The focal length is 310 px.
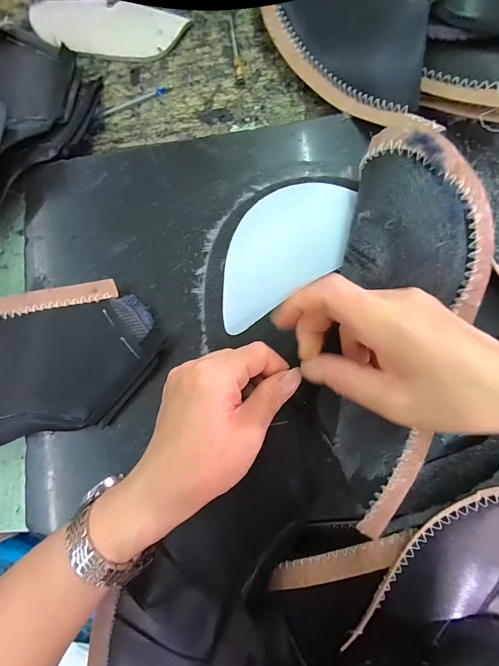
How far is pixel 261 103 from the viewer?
0.290 metres

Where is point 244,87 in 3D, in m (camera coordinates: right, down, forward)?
(-0.005, -0.231, 0.295)

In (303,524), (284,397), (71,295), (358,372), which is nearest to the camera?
(358,372)

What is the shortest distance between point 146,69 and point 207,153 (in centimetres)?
13.9

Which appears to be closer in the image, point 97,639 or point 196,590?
point 196,590

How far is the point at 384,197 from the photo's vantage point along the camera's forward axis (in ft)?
0.610

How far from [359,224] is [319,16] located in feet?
0.670

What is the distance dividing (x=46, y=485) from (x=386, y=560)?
0.863ft

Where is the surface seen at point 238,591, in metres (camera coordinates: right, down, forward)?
(-0.008, 0.173, 0.210)

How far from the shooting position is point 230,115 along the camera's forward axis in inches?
11.61

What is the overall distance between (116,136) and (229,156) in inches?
5.10

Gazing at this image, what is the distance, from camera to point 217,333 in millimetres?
230

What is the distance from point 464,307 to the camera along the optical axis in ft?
0.649

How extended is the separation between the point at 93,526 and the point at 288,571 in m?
0.142

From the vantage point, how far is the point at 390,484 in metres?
0.188

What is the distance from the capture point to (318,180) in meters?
0.235

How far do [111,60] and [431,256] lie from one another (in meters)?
0.360

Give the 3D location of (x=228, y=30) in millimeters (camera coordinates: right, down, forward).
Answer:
(-20, -291, 301)

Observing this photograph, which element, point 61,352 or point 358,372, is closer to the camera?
point 358,372

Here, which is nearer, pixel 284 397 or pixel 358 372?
pixel 358 372

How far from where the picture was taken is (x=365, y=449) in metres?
0.195

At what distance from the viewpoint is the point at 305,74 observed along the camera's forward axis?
0.879 ft

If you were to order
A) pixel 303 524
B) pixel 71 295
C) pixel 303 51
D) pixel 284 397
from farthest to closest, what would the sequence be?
pixel 303 51 > pixel 71 295 > pixel 303 524 > pixel 284 397
